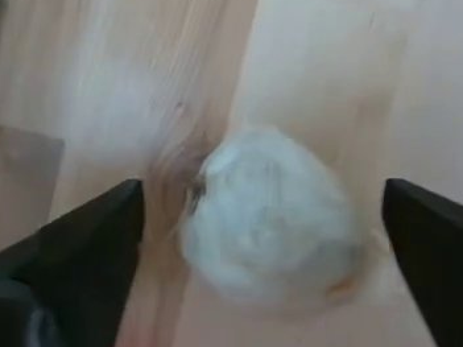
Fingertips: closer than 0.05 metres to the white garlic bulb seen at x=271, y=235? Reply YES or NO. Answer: YES
